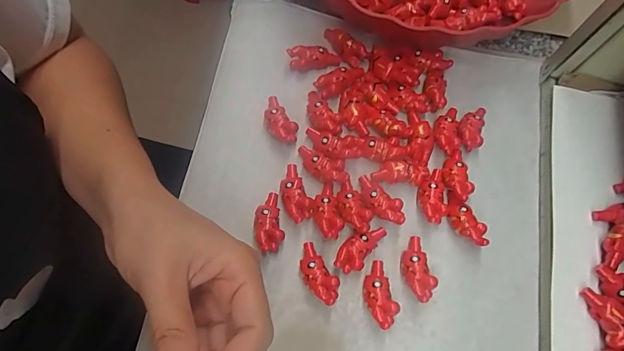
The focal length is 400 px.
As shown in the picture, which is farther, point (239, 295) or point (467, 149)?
point (467, 149)

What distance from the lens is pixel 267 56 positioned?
322 millimetres

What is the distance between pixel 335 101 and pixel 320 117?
2.7 centimetres

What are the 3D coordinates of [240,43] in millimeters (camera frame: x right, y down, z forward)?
(-57, -105, 323)

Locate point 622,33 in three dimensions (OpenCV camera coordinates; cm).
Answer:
(19.4, -8.9, 26.6)

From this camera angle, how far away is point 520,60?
1.093 ft

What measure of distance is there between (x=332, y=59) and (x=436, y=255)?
0.541 feet

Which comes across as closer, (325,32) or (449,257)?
(449,257)

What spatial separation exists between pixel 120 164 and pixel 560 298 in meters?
0.279

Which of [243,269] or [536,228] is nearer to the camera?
[243,269]

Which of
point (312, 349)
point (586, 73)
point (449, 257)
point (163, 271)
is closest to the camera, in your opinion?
point (163, 271)

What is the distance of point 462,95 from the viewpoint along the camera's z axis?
1.058ft

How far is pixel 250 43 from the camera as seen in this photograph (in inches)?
12.76

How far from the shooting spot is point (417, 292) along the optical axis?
0.251m

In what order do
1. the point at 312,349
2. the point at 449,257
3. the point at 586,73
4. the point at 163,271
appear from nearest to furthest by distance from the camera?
the point at 163,271 < the point at 312,349 < the point at 449,257 < the point at 586,73

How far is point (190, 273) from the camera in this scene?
0.185 meters

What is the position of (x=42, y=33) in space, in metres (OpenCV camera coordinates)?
(-0.181, -0.095, 0.268)

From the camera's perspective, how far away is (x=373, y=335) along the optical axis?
0.823ft

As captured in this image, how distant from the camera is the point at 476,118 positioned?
30.1 centimetres

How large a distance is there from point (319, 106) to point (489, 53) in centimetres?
15.1

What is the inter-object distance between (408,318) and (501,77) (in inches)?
8.00

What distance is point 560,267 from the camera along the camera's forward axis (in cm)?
26.5

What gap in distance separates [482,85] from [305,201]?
0.174 m
